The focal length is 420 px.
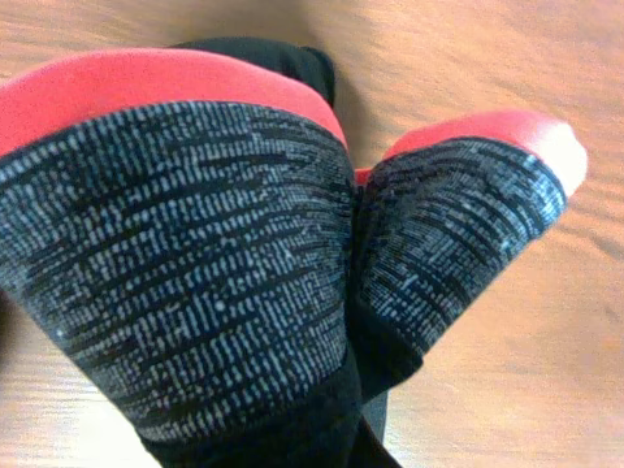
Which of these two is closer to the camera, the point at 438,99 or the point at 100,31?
the point at 100,31

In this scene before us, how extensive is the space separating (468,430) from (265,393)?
0.798ft

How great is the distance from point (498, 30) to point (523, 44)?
0.018m

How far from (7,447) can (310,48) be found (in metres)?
0.275

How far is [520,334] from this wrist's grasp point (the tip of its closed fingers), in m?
0.223

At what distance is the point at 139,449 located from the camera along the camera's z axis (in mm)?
228

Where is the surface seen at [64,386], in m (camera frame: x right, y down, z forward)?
(-0.135, 0.083, 0.221)

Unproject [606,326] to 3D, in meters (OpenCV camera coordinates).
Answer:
(0.190, 0.060, 0.281)

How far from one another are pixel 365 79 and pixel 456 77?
5.7 centimetres

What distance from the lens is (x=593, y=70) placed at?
10.90 inches

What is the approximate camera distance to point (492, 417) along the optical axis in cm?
26.7

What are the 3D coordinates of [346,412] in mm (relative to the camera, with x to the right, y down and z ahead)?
(5, 28, 67)

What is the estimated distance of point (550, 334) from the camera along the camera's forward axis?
0.273m

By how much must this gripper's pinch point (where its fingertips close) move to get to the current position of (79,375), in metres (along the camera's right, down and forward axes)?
(-0.121, 0.043, 0.128)

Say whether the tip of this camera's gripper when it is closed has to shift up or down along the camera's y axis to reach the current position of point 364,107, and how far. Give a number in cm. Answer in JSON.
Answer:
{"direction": "up", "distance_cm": 10.8}

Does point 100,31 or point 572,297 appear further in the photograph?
point 572,297

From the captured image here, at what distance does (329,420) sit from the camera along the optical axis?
0.209 ft

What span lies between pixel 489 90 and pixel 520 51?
0.108 ft

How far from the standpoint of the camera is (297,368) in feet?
0.229

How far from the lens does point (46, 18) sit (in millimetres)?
217

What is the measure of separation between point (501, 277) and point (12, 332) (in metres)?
0.283

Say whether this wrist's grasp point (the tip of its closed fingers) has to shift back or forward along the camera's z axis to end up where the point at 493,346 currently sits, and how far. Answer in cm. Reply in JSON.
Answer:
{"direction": "forward", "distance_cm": 17.1}

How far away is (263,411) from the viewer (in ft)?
0.216

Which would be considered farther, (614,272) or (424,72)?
(614,272)

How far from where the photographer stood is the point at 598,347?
0.280 m

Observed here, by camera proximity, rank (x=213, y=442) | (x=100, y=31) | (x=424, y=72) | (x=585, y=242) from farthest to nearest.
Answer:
(x=585, y=242) > (x=424, y=72) > (x=100, y=31) > (x=213, y=442)

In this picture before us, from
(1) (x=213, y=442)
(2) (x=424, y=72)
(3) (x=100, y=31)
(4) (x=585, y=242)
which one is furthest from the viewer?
(4) (x=585, y=242)
